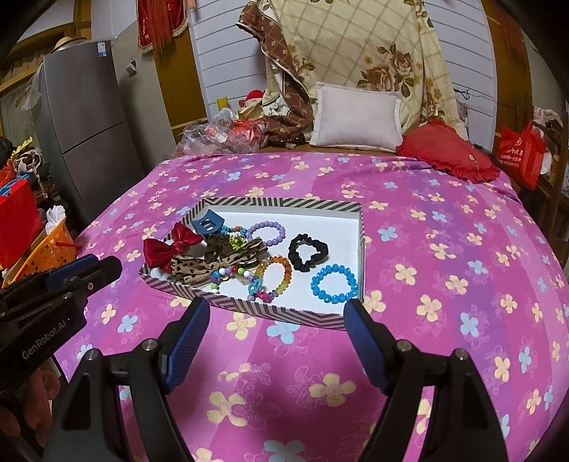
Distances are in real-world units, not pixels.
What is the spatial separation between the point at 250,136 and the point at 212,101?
535mm

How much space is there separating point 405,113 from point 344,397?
110.9cm

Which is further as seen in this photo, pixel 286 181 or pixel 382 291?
pixel 286 181

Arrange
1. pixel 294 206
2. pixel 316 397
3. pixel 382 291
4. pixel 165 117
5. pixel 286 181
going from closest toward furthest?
1. pixel 316 397
2. pixel 382 291
3. pixel 294 206
4. pixel 286 181
5. pixel 165 117

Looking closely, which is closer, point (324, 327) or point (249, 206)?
point (324, 327)

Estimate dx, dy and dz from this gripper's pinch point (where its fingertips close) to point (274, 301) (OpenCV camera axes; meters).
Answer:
(-0.002, 0.040, 0.149)

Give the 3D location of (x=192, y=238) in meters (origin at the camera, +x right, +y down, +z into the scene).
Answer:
(-0.136, -0.008, 0.342)

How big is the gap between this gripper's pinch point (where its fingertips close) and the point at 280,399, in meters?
0.134

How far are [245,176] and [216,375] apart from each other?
533 millimetres

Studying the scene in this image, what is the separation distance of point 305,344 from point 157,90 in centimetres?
179.6

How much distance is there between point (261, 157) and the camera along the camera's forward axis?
2.415ft

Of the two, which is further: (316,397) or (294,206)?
(294,206)

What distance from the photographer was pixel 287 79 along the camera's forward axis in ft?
2.596

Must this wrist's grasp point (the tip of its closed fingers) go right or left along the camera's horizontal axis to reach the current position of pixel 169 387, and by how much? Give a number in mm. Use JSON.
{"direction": "left", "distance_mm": 40}

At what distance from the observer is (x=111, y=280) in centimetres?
12.6

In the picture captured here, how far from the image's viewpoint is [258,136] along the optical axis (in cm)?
91.1

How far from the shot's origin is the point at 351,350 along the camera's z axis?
0.210 m

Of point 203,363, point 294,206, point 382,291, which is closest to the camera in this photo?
point 203,363

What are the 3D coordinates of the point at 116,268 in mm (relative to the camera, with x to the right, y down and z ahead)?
(-120, 20, 134)

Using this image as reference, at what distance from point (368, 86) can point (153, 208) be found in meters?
1.067

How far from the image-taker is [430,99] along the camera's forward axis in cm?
62.3

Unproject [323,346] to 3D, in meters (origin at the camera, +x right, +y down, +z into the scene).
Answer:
(0.055, 0.116, 0.221)

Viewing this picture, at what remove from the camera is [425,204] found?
1.292 ft

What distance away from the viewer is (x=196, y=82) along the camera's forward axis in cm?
102.3

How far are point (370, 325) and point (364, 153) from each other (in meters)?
0.849

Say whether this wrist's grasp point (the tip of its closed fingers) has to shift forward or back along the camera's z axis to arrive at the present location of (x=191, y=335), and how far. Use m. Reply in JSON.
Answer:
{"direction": "back", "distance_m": 0.040}

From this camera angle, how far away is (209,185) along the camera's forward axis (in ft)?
1.998
